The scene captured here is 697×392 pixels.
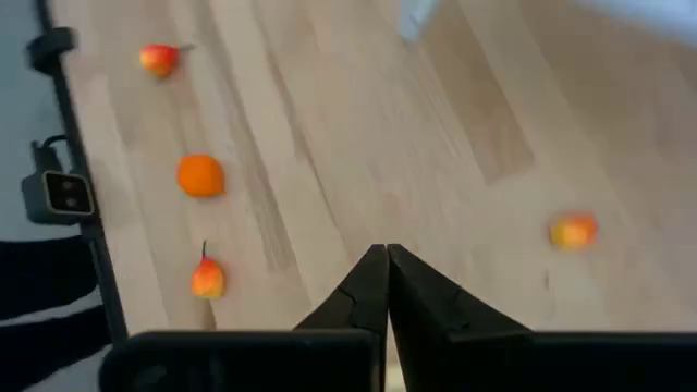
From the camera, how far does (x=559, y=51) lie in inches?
12.54

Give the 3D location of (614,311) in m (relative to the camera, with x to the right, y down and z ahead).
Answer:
(0.214, 0.093, 0.281)

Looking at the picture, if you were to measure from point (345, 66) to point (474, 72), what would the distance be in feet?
0.403

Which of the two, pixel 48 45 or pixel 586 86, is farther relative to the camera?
pixel 48 45

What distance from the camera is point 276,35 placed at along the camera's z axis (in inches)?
14.35

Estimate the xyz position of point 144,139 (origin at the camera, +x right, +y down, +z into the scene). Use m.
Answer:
(-0.218, -0.061, 0.370)

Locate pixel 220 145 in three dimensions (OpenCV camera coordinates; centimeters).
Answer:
(-13.1, -5.3, 35.6)

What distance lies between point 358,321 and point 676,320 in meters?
0.342

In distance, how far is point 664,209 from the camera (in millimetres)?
287

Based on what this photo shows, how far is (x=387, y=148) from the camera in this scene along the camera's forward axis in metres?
0.330

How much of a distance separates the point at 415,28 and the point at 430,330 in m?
0.339

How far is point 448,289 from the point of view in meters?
0.074

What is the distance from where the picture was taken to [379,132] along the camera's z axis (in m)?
0.333

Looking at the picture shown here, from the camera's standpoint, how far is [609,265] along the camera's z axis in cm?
28.7

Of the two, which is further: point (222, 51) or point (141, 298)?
point (222, 51)

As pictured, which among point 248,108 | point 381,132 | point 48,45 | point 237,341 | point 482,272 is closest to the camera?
point 237,341

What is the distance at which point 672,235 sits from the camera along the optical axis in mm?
284

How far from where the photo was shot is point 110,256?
14.04 inches

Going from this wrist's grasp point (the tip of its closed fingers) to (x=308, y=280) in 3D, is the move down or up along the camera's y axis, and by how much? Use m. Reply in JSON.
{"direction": "down", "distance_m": 0.057}

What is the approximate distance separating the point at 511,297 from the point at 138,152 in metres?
0.389

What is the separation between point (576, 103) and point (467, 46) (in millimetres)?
111

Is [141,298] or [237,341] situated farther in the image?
[141,298]

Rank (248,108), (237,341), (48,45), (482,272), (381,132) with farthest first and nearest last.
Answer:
(48,45), (248,108), (381,132), (482,272), (237,341)

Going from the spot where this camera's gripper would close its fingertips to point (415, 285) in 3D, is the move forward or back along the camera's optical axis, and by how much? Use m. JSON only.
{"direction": "back", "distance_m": 0.033}

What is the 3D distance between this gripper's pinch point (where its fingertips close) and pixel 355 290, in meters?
0.037

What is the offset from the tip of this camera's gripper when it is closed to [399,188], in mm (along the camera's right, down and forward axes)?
(34, -26, 213)

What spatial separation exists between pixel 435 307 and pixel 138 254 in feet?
1.210
